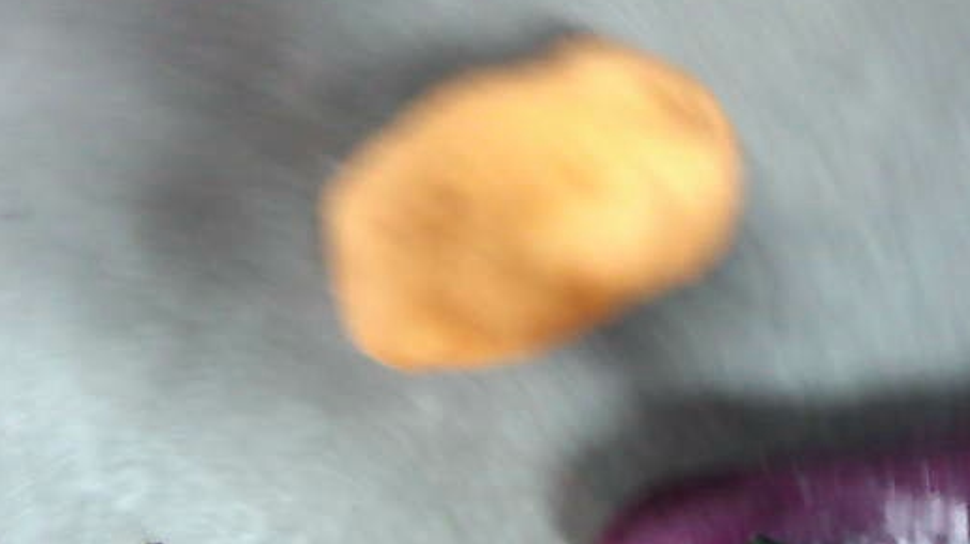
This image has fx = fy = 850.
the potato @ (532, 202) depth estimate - 17.2 cm.
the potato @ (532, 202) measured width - 5.9 cm.
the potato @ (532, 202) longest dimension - 9.3 cm.
